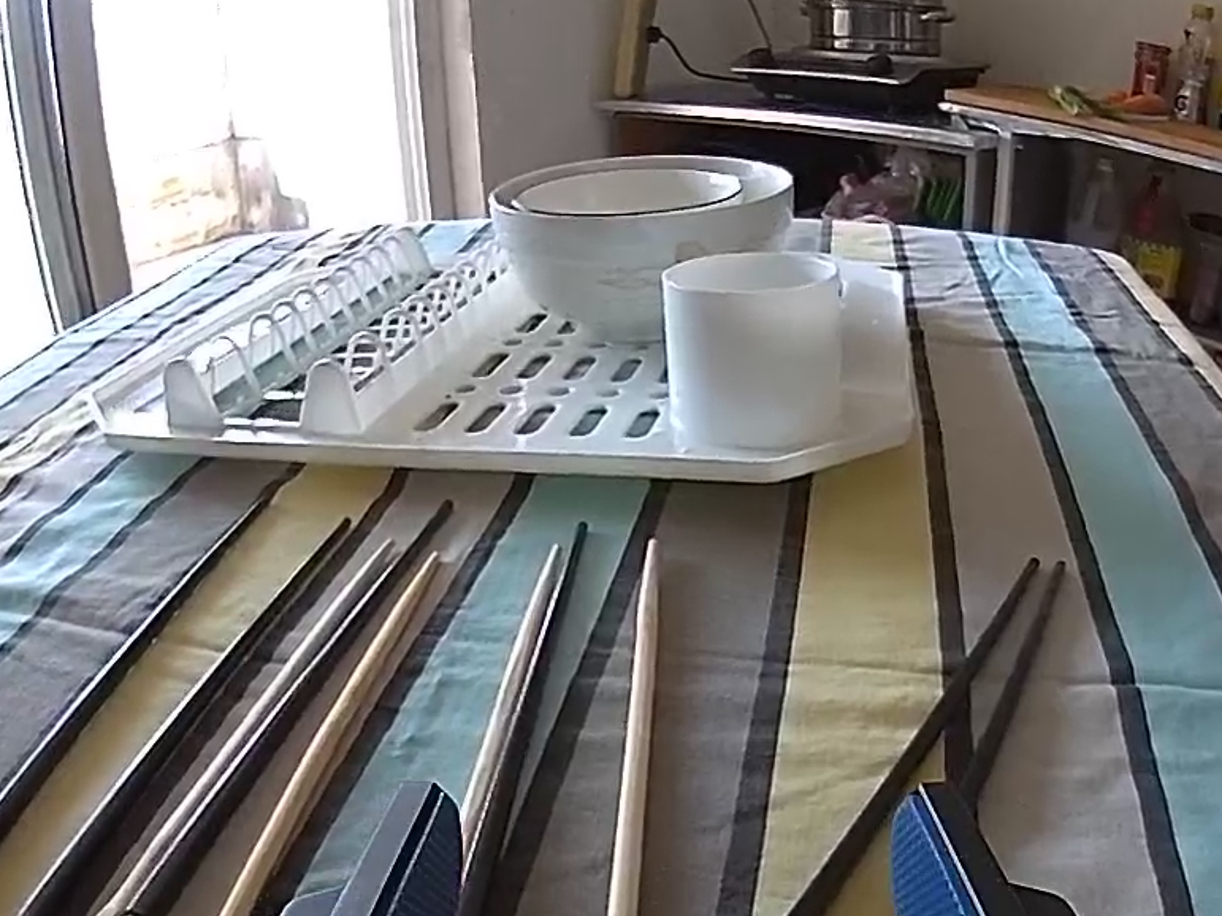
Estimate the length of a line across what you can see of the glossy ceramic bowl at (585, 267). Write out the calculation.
Actual size ≈ 12.9 cm
Opposite edges: (507, 254), (778, 246)
Apparent size = √((778 − 507)² + (254 − 246)²) = 271 px
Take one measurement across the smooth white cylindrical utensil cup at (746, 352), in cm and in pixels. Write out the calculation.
Actual size ≈ 6.5 cm
Opposite edges: (668, 356), (842, 349)
Apparent size = √((842 − 668)² + (356 − 349)²) = 174 px
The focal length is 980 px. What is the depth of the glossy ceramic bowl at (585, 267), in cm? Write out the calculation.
Depth = focal length × actual size ÷ apparent size = 980 × 12.9 ÷ 271 = 46.6 cm
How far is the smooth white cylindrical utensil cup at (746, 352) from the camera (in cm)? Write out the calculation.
Depth = focal length × actual size ÷ apparent size = 980 × 6.5 ÷ 174 = 36.6 cm
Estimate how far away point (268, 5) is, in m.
2.25
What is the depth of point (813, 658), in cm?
27.8
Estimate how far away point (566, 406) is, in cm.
41.3
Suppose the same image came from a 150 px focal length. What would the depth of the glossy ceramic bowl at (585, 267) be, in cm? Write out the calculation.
Depth = focal length × actual size ÷ apparent size = 150 × 12.9 ÷ 271 = 7.1 cm
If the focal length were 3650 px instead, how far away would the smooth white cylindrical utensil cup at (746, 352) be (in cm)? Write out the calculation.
Depth = focal length × actual size ÷ apparent size = 3650 × 6.5 ÷ 174 = 136.4 cm
